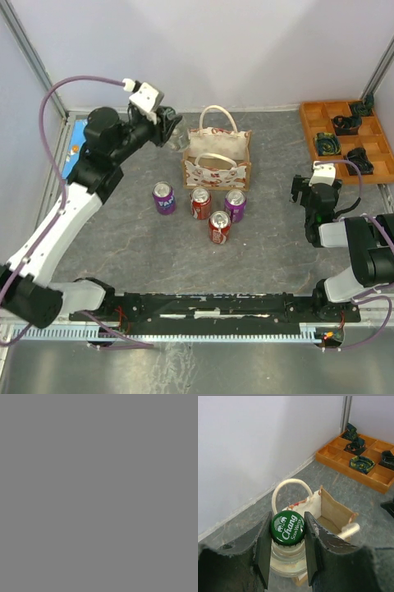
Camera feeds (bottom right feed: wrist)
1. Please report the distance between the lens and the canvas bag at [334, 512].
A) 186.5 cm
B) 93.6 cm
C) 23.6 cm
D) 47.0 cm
D
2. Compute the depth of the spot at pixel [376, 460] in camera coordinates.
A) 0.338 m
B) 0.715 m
B
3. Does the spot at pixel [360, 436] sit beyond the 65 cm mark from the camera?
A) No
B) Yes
B
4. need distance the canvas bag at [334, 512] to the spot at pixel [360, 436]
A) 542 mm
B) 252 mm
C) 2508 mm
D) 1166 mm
A
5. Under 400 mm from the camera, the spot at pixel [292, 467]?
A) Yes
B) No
B
